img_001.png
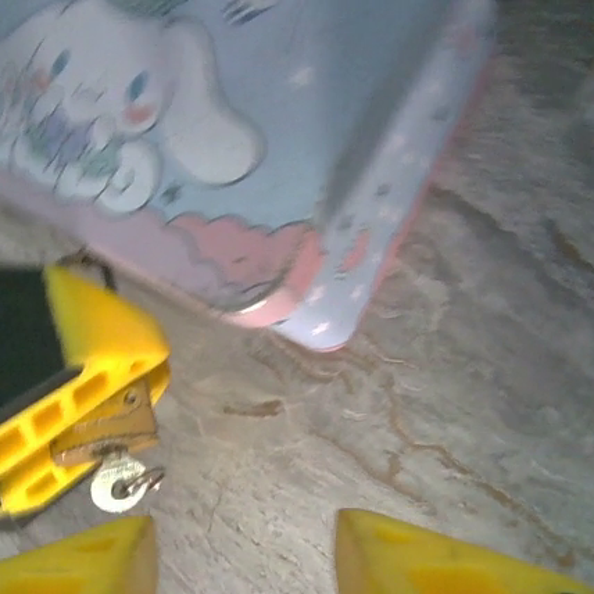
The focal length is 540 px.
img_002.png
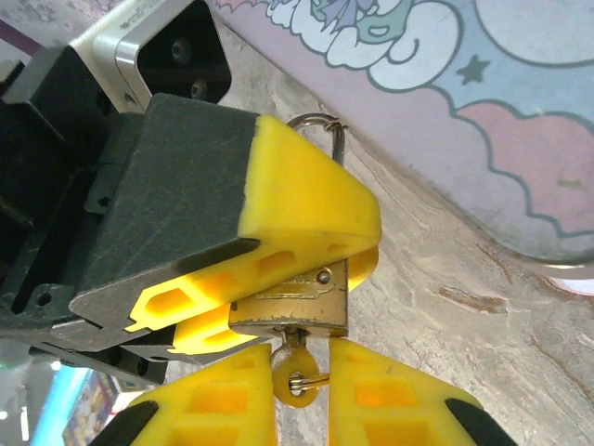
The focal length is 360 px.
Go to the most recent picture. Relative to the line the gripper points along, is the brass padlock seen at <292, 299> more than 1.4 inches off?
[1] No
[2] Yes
[1]

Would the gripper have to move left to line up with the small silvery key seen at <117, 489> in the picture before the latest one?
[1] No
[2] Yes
[2]

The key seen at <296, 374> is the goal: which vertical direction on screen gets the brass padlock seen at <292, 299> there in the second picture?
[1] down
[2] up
[1]

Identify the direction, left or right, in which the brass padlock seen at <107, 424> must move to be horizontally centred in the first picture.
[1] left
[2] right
[2]

